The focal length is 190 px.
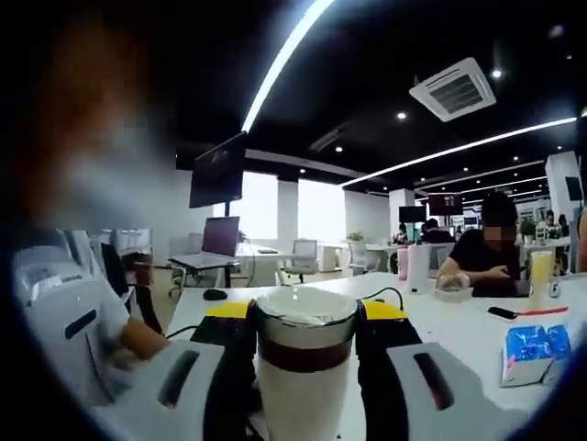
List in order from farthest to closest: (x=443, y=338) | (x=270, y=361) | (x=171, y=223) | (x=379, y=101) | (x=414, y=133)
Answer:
1. (x=171, y=223)
2. (x=414, y=133)
3. (x=379, y=101)
4. (x=443, y=338)
5. (x=270, y=361)

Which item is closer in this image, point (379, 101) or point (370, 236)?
point (379, 101)

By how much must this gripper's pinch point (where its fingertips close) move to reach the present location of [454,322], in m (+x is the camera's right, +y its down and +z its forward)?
(0.416, 0.249, 0.231)

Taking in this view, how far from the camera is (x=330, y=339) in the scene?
0.262ft

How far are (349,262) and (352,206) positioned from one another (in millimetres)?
2707

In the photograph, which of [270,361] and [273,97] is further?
[273,97]

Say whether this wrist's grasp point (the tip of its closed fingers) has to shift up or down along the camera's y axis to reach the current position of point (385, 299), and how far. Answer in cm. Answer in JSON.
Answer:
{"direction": "down", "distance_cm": 28.0}

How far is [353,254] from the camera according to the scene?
379.0 cm

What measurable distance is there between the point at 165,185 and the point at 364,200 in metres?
5.926

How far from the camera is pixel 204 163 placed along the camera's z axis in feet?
3.657

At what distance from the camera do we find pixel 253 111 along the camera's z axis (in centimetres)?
230.4

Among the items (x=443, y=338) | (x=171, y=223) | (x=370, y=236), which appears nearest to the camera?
(x=443, y=338)

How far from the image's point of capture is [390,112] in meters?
2.681

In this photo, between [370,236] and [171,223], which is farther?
[370,236]

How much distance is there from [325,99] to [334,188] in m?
3.743

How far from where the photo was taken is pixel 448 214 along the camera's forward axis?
7.813 feet

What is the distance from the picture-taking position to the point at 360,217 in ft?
19.927

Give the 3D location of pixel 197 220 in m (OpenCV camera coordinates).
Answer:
(-2.514, 0.143, 4.099)

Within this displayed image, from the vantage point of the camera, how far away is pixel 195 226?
4.057m

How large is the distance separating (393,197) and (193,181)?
618.0 cm

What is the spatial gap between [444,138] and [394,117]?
52.31 inches

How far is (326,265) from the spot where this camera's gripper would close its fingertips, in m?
4.802

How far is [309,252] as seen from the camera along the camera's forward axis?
3391 mm

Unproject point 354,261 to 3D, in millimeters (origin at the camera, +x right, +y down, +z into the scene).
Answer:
(1008, 923, 3687)

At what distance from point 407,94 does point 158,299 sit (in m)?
4.561

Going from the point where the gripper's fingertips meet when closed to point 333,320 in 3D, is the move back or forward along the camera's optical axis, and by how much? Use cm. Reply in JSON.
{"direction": "back", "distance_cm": 4.5}

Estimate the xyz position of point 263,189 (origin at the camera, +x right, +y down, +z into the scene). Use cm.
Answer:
(-106.7, -67.1, 505.9)
